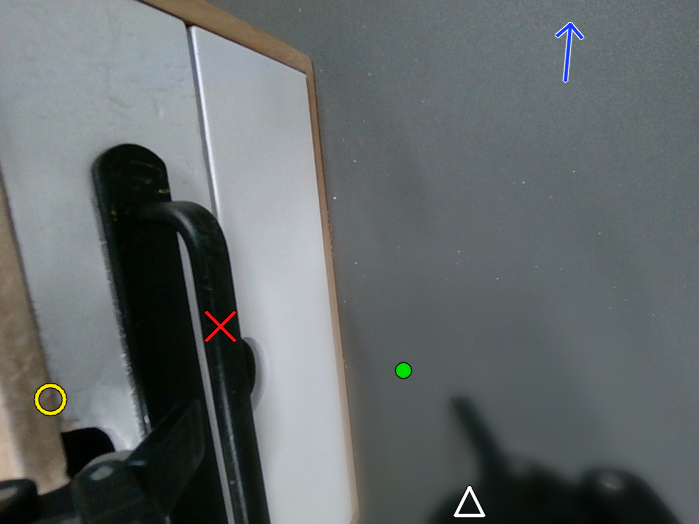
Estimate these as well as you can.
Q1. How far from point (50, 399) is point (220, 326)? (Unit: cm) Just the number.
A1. 5.2

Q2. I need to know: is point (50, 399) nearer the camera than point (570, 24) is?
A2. yes

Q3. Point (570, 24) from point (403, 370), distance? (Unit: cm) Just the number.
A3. 23.4

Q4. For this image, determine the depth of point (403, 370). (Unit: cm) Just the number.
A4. 30.5

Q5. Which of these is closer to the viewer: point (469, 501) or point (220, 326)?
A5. point (469, 501)

